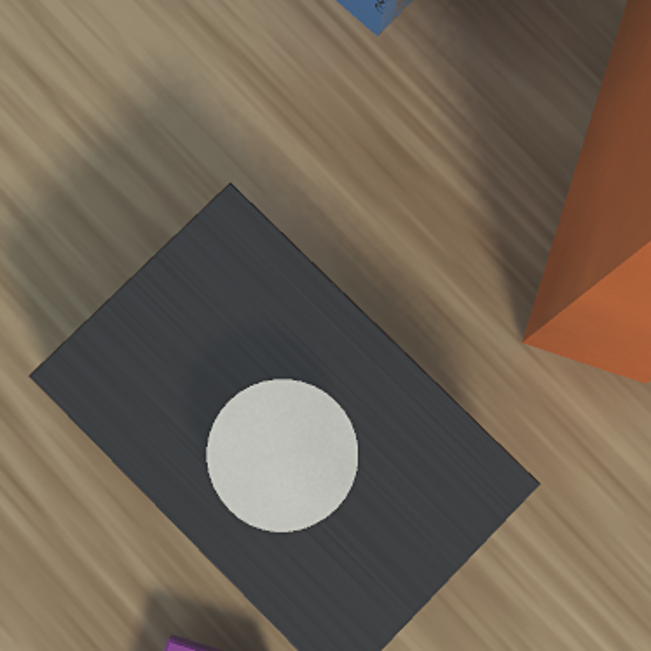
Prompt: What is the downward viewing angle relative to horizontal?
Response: Around 80 deg.

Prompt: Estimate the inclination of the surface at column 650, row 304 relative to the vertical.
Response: Around 0 deg.

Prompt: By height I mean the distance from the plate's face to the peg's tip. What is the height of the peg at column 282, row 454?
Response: Around 17 millimetres.

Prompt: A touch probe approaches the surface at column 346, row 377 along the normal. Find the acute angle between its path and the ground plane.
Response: Around 90 deg.

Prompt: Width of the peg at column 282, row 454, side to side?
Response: Around 34 millimetres.

